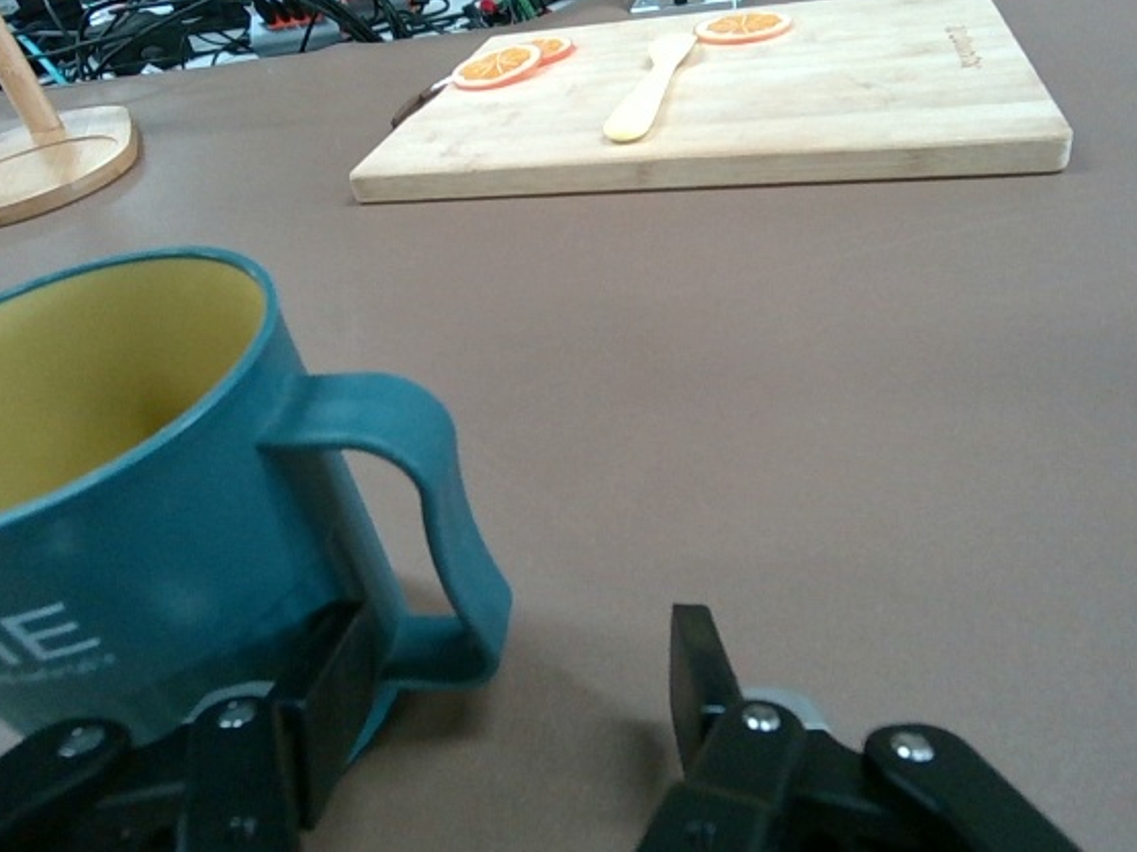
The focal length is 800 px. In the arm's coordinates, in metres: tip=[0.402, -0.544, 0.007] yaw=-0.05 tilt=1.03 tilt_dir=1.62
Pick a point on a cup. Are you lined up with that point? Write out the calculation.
Cup: at (138, 515)
Going straight down, the gripper lands at: (519, 669)
Gap right in the image ≈ -0.040 m
Gap up in the image ≈ -0.016 m (as if seen from straight overhead; perspective puts the point's pixel above the landing spot)
Image right, in the arm's axes = (cos(yaw), sin(yaw)) = (cos(-0.05), sin(-0.05)) = (0.999, -0.050)
Image up, in the arm's axes = (-sin(yaw), cos(yaw)) = (0.050, 0.999)
Move = gap right × image right + gap up × image up = -0.040 × (0.999, -0.050) + (-0.016) × (0.050, 0.999) = (-0.041, -0.014) m
Target = tip + move = (0.402, -0.544) + (-0.041, -0.014) = (0.361, -0.558) m
Distance to move = √((-0.041)² + (-0.014)²) = 0.043 m
Lined up (within 0.02 m)? 0.043 ≥ 0.02, so no
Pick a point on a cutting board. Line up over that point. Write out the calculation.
Cutting board: at (911, 84)
Going straight down, the gripper lands at: (519, 669)
Gap right in the image ≈ 0.180 m
Gap up in the image ≈ 0.292 m
Image right, in the arm's axes = (cos(yaw), sin(yaw)) = (cos(-0.05), sin(-0.05)) = (0.999, -0.050)
Image up, in the arm's axes = (-sin(yaw), cos(yaw)) = (0.050, 0.999)
Move = gap right × image right + gap up × image up = 0.180 × (0.999, -0.050) + 0.292 × (0.050, 0.999) = (0.194, 0.283) m
Target = tip + move = (0.402, -0.544) + (0.194, 0.283) = (0.596, -0.261) m
Distance to move = √(0.194² + 0.283²) = 0.343 m
Lined up to begin with (within 0.02 m)? 0.343 ≥ 0.02, so no
